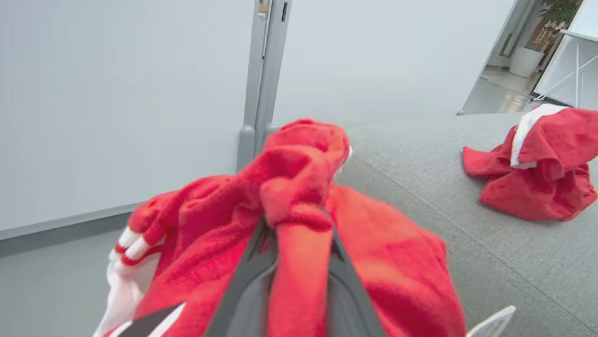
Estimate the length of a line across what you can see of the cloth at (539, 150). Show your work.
Actual size ≈ 14.3 cm
Endpoints: (529, 220), (546, 104)
Size in pixels = √((546 - 529)² + (220 - 104)²) = 117 px
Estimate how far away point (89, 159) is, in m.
0.562
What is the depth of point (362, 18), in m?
0.726
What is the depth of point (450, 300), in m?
0.095
